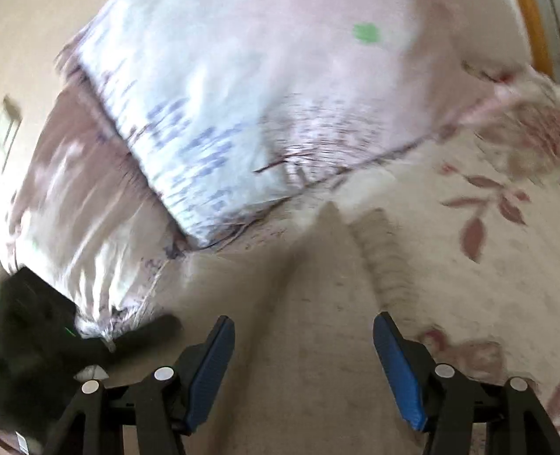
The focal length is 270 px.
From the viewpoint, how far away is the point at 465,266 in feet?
0.451

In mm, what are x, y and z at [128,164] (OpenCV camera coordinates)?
(-200, -86, 310)

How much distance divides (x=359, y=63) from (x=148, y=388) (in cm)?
25.1

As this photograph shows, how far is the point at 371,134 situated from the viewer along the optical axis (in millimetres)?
235

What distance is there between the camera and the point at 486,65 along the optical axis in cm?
24.5

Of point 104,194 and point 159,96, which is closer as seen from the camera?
point 159,96

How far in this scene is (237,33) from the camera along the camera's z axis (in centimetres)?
19.1

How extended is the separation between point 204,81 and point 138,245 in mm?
217

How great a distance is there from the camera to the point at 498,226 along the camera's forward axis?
13.8 cm

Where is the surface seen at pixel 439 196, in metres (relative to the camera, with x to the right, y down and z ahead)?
(0.126, -0.027, 0.187)

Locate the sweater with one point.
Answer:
[318, 316]

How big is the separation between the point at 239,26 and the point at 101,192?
0.847 ft

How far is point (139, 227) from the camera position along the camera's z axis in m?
0.319

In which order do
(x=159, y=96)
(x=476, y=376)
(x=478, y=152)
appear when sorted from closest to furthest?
(x=476, y=376)
(x=478, y=152)
(x=159, y=96)

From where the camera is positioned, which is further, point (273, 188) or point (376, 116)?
point (273, 188)

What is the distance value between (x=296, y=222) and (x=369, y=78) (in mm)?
156

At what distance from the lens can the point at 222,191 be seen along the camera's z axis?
28.3 centimetres

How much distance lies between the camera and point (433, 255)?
0.159 metres

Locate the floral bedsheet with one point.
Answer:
[547, 272]
